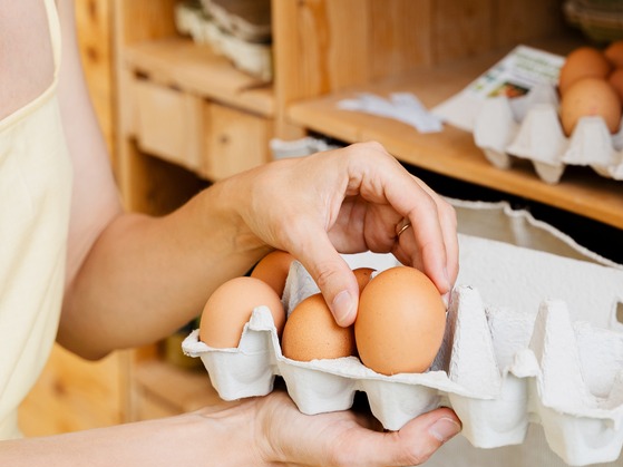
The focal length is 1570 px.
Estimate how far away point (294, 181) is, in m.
0.90
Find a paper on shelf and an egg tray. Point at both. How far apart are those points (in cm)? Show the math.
Paper on shelf: at (502, 84), depth ≈ 125.2 cm
Egg tray: at (498, 354), depth ≈ 89.6 cm
Offset in the image plane ≈ 19.1 cm
Depth offset = 125.2 - 89.6 = 35.6 cm
Straight-line distance = √(offset in the image plane² + depth offset²) = √(19.1² + 35.6²) = 40.4 cm
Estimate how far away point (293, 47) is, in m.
1.25
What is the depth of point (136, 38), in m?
1.43
